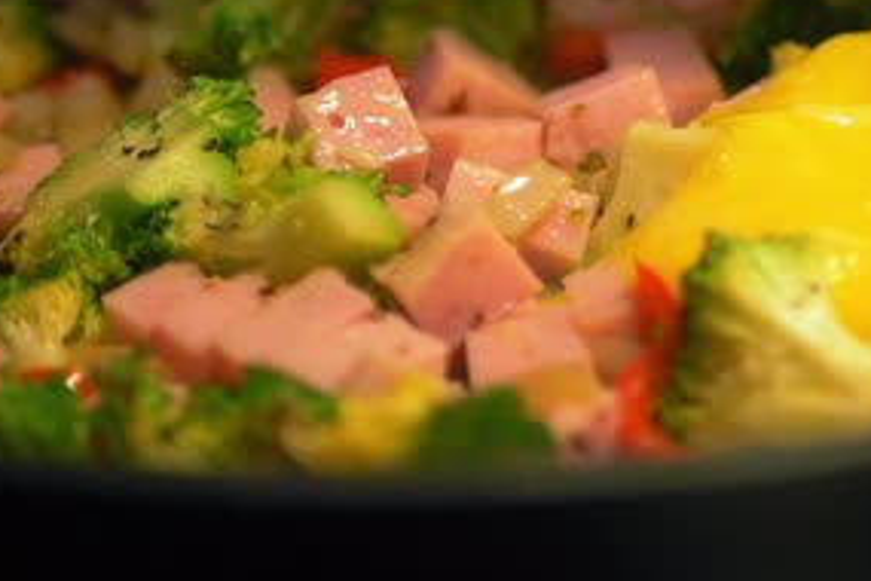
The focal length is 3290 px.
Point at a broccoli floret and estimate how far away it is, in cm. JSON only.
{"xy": [132, 188], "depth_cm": 38.4}
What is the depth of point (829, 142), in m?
0.385
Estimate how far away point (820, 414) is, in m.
0.341
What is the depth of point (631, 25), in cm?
44.1
